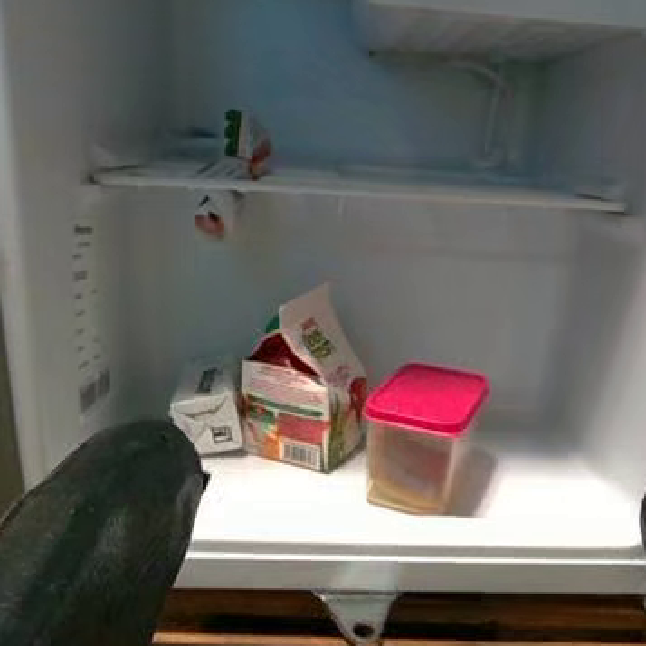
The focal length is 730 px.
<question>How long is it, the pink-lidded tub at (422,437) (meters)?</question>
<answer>0.101 meters</answer>
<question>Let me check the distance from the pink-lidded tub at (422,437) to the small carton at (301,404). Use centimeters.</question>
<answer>8.9 centimeters</answer>
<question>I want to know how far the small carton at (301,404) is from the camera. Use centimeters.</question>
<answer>47.9 centimeters</answer>
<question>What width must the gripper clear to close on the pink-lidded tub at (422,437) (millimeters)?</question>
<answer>65 millimeters</answer>
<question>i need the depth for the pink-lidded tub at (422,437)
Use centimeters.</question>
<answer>43.7 centimeters</answer>
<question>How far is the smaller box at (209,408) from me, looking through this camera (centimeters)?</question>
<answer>48.9 centimeters</answer>
